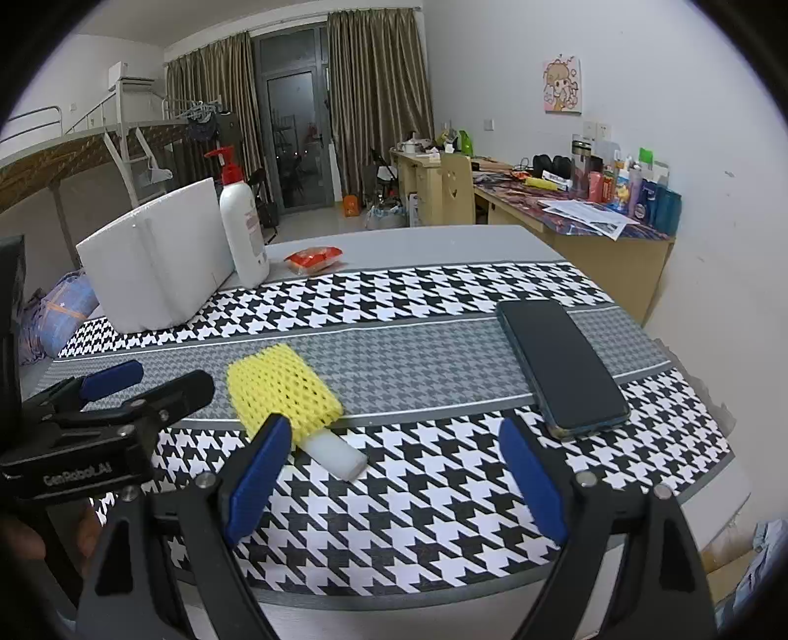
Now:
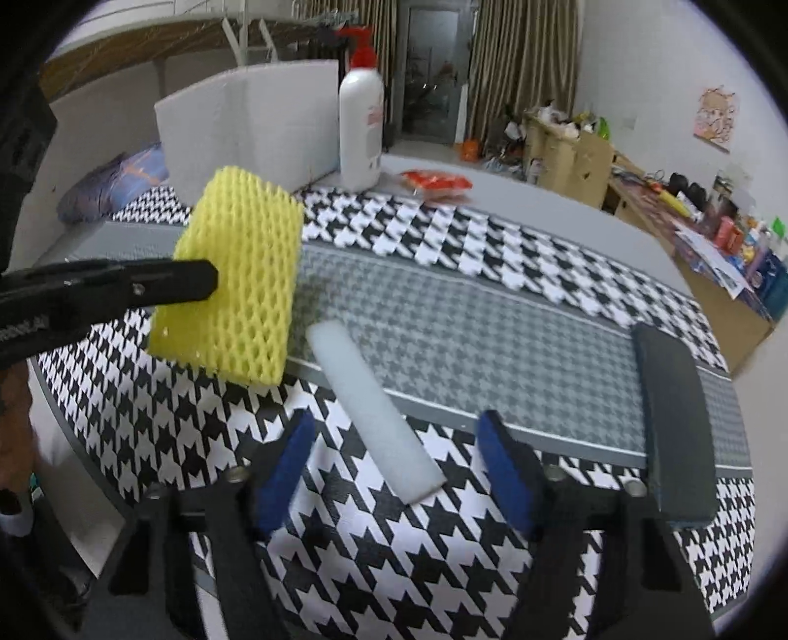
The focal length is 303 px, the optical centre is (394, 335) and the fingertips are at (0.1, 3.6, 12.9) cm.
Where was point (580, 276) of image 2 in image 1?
[443, 289]
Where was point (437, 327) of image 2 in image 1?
[336, 367]
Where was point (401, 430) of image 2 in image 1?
[330, 438]
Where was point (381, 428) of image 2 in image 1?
[314, 439]
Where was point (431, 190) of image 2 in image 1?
[310, 267]
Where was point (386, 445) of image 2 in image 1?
[323, 450]
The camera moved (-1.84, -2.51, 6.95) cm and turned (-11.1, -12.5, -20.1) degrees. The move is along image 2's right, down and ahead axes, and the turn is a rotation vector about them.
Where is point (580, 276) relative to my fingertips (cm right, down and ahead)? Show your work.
Same point in image 1: (443, 289)
Lens distortion: too large to triangulate
Depth ≈ 23.3 cm
Right of the camera ≈ 16.9 cm
Down from the camera ≈ -5.3 cm
From the fingertips = (right, down, depth) - fingertips = (16.9, -5.3, 23.3) - (0.1, 3.6, 12.9) = (16.8, -8.9, 10.4) cm
If I closed now, would that point be between the fingertips? no
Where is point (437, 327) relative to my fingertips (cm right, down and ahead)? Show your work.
Same point in image 1: (336, 367)
Lens distortion: small
With the camera's turn undone = (336, 367) rotated by (11.1, 12.5, 20.1) degrees = (404, 299)
Disparity in x = 404 - 437 = -33 px
Pixels from centre = 404 - 394 = 10 px
Depth = (focal length × move right - pixels from centre × move ahead) / disparity = (303 × (-1.84) - 10 × 6.95) / (-33) = (-557.52 - 69.5) / (-33) = -627.02 / (-33) = 19.0 cm
Right of the camera = (x - centre x) × depth / focal length = (437 - 394) × 19.0 / 303 = 2.7 cm
Down from the camera = (y - centre y) × depth / focal length = (327 - 335) × 19.0 / 303 = -0.5 cm
From the fingertips = (right, down, depth) - fingertips = (2.7, -0.5, 19.0) - (0.1, 3.6, 12.9) = (2.6, -4.1, 6.1) cm
If I closed now, would that point be between the fingertips? no
